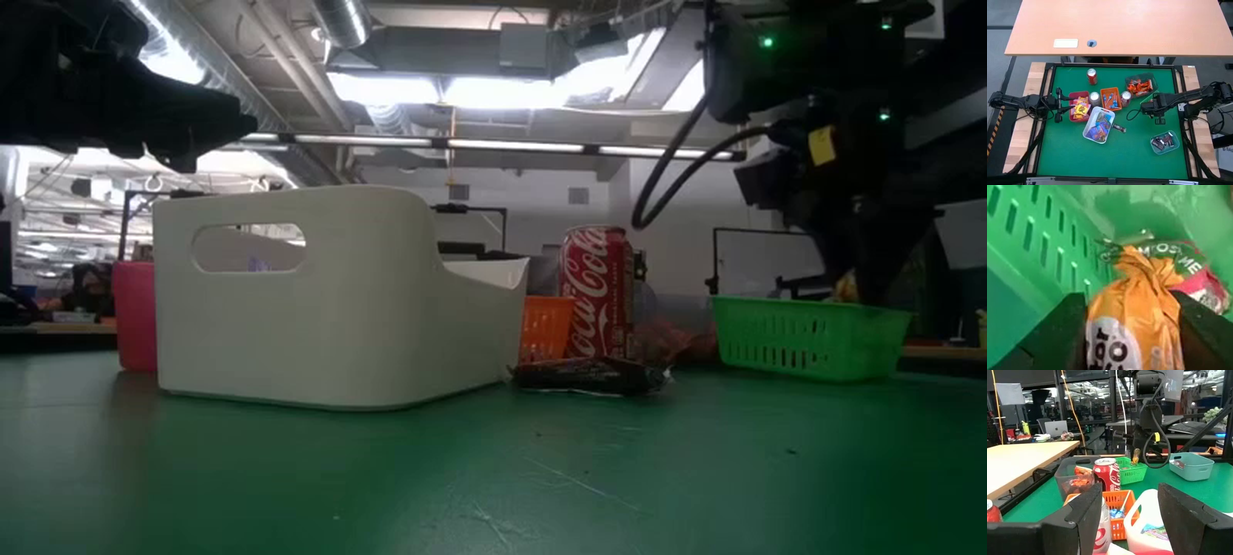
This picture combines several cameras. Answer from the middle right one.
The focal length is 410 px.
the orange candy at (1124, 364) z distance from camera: 8.6 centimeters
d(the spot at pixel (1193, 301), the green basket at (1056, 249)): 4.6 centimeters
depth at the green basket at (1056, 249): 12.6 centimeters
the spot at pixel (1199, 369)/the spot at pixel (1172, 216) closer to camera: the spot at pixel (1199, 369)
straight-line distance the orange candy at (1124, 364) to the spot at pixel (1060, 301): 2.6 centimeters
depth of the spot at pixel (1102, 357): 8.7 centimeters
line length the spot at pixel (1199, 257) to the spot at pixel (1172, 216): 1.9 centimeters
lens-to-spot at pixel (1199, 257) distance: 16.1 centimeters
